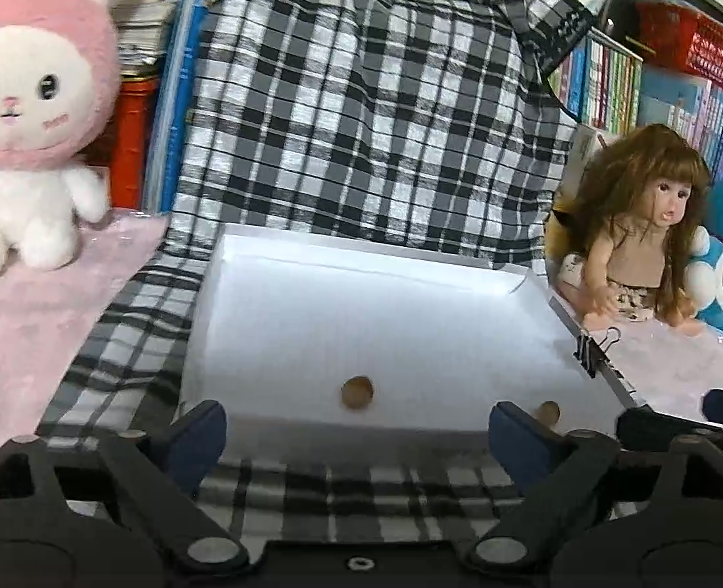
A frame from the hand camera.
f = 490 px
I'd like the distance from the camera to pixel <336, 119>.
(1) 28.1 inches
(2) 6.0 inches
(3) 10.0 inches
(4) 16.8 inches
4
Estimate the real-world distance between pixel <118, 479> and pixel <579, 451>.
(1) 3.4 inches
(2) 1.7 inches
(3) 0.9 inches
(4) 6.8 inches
1
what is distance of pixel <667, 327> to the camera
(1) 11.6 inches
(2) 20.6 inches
2
